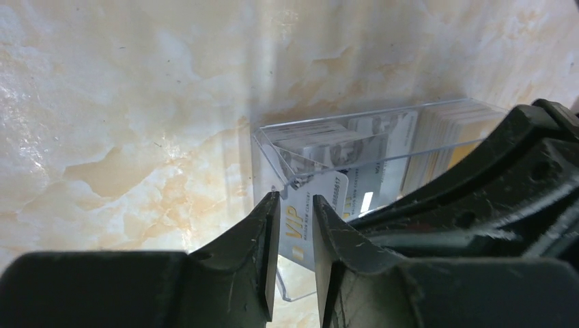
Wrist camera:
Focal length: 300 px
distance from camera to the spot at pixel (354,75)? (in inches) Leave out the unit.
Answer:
7.7
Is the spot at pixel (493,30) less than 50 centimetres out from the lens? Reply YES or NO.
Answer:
YES.
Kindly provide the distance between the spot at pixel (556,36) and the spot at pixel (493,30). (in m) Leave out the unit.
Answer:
0.082
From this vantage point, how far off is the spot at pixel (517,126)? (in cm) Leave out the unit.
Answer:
12.2
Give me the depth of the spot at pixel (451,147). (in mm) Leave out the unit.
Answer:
210
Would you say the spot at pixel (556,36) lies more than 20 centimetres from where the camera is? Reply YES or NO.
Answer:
YES.
